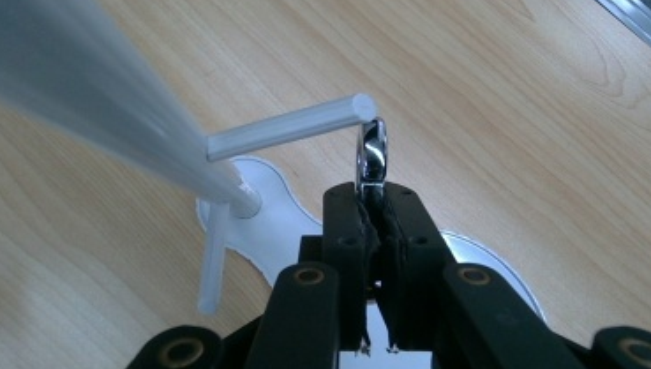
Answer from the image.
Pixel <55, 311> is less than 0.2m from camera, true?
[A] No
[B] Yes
[A] No
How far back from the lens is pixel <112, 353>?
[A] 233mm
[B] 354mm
[A] 233mm
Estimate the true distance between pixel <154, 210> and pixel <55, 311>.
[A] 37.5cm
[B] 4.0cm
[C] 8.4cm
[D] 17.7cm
[C] 8.4cm
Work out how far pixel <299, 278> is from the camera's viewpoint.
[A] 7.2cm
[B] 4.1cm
[A] 7.2cm
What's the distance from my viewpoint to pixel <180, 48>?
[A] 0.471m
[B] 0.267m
[B] 0.267m
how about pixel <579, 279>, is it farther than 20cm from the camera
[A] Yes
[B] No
[A] Yes
